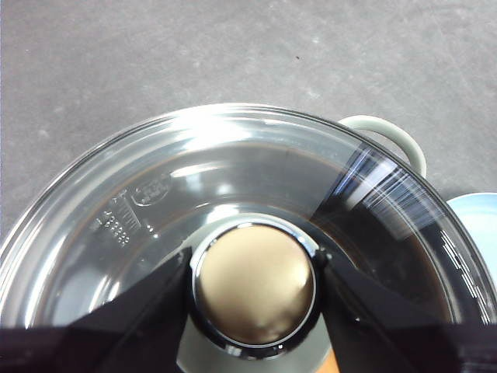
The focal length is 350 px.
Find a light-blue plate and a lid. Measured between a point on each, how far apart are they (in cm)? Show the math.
Light-blue plate: pixel (475, 209), depth ≈ 34.3 cm
Lid: pixel (190, 169), depth ≈ 20.4 cm
Gap in the image plane ≈ 25.3 cm
Depth gap = 34.3 − 20.4 = 13.9 cm
Distance = √(gap in the image plane² + depth gap²) = √(25.3² + 13.9²) = 28.9 cm
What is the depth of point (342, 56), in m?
0.448
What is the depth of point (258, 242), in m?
0.111
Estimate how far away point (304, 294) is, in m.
0.107
